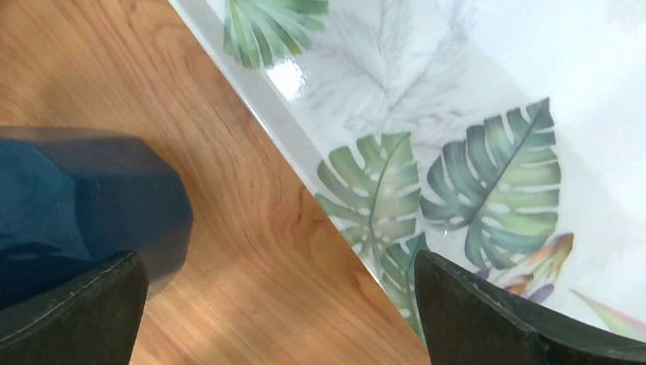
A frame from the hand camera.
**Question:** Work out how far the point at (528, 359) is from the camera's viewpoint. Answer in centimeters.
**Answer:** 8.0 cm.

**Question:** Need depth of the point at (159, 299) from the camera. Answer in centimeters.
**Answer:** 20.5 cm.

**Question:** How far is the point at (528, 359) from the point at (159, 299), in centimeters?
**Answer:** 17.0 cm.

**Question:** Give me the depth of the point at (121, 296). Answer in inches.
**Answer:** 4.6 in.

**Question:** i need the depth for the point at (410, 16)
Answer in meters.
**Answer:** 0.188 m.

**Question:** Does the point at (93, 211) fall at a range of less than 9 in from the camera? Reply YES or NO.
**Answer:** YES.

